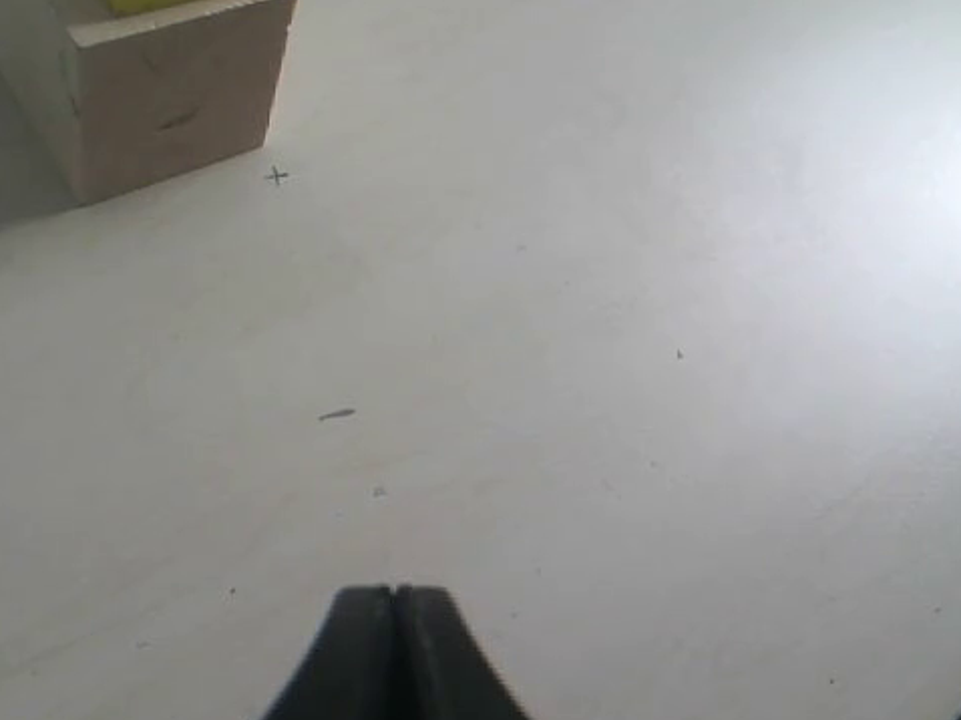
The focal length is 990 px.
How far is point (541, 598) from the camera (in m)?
0.34
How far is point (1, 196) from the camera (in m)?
0.36
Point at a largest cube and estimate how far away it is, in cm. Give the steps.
Position in the image: (143, 99)
Edge pixels: (9, 80), (276, 80)
Apparent span = 276 - 9 = 267 px
True span ≈ 9.7 cm
Depth = focal length · true span / apparent span = 990 · 9.7 / 267 = 36.0 cm
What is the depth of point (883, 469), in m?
0.40
